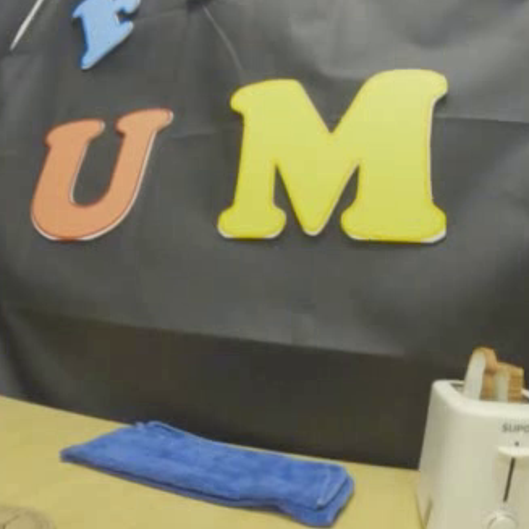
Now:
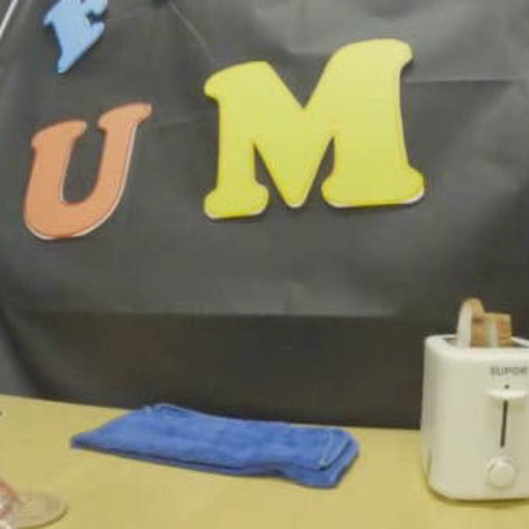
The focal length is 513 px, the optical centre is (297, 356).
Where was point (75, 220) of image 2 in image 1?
[83, 223]
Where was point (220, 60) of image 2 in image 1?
[250, 74]
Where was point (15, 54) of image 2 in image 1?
[40, 45]
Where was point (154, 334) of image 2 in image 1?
[154, 349]
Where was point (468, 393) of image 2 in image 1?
[476, 447]
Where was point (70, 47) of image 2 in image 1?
[96, 44]
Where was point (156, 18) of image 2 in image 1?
[188, 23]
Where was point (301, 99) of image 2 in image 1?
[329, 123]
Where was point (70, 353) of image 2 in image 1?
[65, 359]
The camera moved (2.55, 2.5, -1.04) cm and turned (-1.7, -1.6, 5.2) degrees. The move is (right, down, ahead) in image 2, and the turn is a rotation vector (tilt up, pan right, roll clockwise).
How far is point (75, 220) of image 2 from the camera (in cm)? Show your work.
Same point in image 1: (83, 223)
Lens distortion: too large to triangulate
Depth by eye ≈ 85.6 cm
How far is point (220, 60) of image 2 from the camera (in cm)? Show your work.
Same point in image 1: (250, 74)
Lens distortion: too large to triangulate
Depth by eye ≈ 74.3 cm
